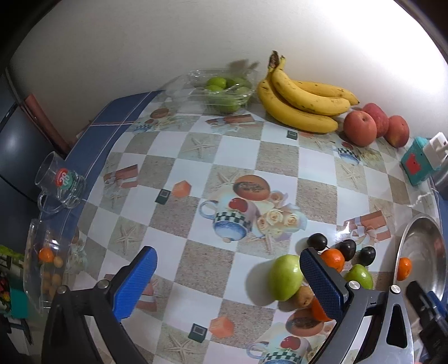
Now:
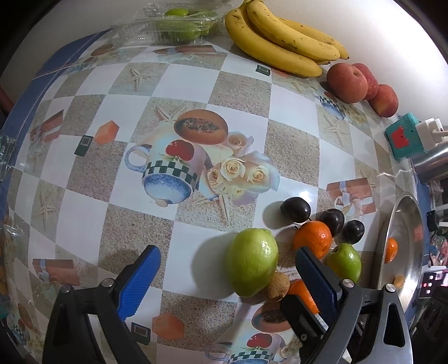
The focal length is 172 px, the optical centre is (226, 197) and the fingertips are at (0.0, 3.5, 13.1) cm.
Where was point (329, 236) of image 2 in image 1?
[341, 258]
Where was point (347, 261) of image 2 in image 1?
[357, 276]
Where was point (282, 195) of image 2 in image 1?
[309, 233]
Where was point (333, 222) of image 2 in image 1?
[347, 249]
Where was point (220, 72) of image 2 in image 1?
[260, 142]
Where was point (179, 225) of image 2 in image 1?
[238, 254]
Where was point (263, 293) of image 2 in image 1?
[295, 302]
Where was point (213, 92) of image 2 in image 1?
[257, 160]
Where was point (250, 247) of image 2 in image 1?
[284, 265]
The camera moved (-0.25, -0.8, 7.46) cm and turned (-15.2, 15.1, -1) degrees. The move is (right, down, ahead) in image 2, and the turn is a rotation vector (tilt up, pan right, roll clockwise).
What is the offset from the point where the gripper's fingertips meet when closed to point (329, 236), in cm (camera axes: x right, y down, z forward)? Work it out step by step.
Same point in image 1: (341, 258)
Lens distortion: too large to triangulate
Depth ≈ 12.3 cm
Right of the camera ≈ 8.6 cm
Down from the camera ≈ 3.3 cm
Offset = (right, down, depth) − fingertips = (8.6, 3.3, 12.3) − (0.0, 3.5, 13.1) = (8.6, -0.2, -0.8) cm
Would the fingertips close on that exact spot? no
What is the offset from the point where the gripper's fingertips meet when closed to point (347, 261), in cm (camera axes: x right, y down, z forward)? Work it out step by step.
Same point in image 1: (357, 276)
Lens distortion: too large to triangulate
Depth ≈ 12.1 cm
Right of the camera ≈ 11.0 cm
Down from the camera ≈ 5.9 cm
Offset = (right, down, depth) − fingertips = (11.0, 5.9, 12.1) − (0.0, 3.5, 13.1) = (11.0, 2.4, -1.0) cm
Would the fingertips close on that exact spot? no
